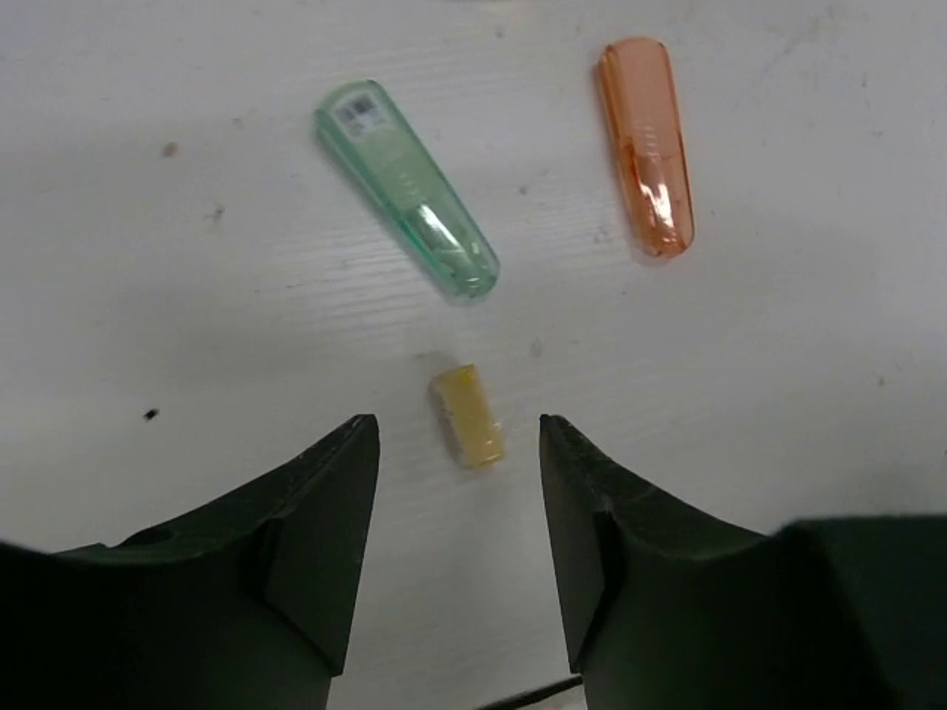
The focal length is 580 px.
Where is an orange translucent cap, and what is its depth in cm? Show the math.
Pixel: (647, 145)
Opposite edges: (628, 38), (663, 256)
Size in pixels = sqrt((663 - 628)**2 + (256 - 38)**2) = 221 px
Real size ~ 8.4 cm
Distance from the camera = focal length * real size / size in pixels = 580 * 8.4 / 221 = 22.0 cm
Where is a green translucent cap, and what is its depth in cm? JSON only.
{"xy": [407, 188], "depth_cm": 19.7}
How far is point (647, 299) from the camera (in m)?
0.222
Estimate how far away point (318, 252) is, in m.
0.201
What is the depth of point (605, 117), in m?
0.228
